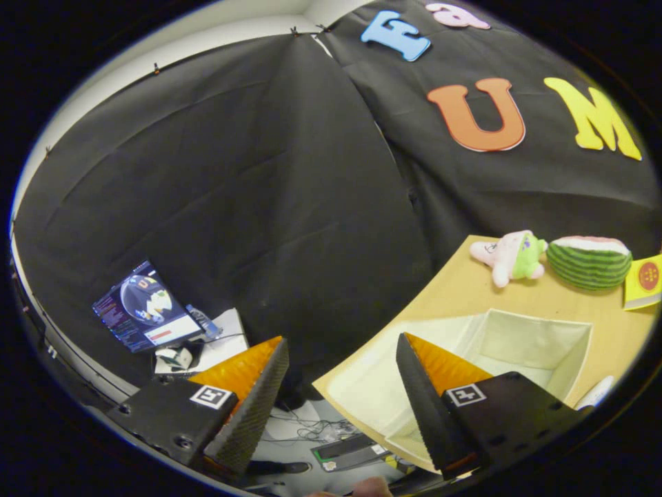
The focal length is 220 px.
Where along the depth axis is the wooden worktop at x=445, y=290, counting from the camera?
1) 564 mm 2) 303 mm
1
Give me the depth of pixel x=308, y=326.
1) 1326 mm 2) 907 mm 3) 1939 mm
2
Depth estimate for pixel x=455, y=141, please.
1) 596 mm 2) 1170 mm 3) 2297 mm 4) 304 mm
1
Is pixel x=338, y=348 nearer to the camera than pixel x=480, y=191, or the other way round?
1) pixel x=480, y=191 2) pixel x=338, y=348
1
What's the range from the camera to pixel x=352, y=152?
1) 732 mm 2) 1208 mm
1
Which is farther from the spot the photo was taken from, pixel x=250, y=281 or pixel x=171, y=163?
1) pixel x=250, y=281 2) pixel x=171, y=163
1
